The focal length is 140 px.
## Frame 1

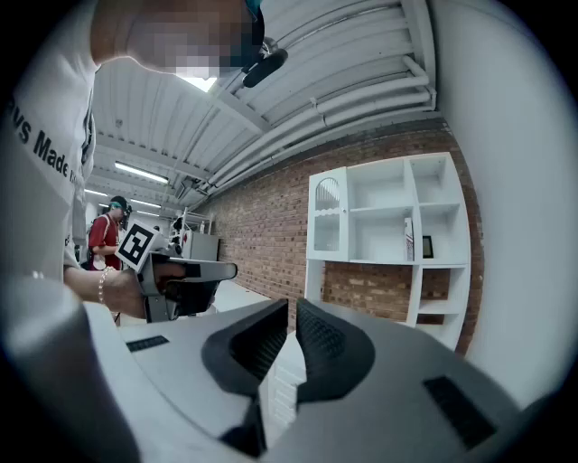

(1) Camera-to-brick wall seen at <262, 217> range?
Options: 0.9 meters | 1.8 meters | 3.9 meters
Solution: 1.8 meters
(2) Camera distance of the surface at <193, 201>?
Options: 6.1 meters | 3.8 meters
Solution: 3.8 meters
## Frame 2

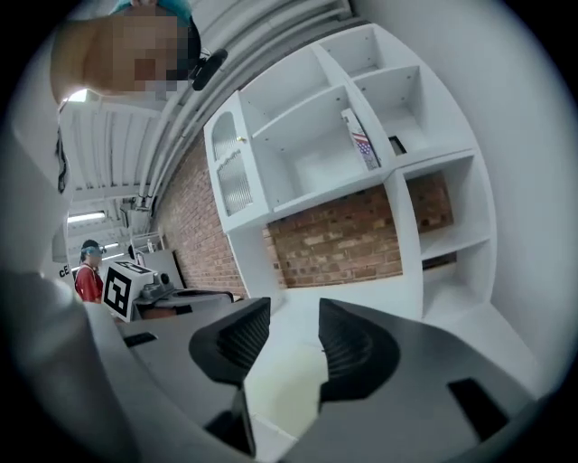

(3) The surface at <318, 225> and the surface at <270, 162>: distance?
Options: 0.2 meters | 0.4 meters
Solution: 0.4 meters
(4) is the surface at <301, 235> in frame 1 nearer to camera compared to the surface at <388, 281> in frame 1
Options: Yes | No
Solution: No
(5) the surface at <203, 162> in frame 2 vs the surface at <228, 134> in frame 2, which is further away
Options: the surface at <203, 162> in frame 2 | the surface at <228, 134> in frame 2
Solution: the surface at <203, 162> in frame 2
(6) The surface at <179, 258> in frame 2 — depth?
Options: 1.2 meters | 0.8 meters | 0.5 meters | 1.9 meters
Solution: 1.9 meters
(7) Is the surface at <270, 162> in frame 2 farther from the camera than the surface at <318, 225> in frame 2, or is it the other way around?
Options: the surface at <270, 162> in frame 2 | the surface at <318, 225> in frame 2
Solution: the surface at <318, 225> in frame 2
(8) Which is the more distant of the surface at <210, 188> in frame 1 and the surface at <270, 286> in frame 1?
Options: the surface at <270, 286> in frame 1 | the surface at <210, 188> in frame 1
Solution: the surface at <210, 188> in frame 1
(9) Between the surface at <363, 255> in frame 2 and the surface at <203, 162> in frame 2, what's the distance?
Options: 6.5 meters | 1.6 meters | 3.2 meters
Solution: 1.6 meters
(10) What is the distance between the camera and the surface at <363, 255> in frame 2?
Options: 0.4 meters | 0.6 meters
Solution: 0.6 meters
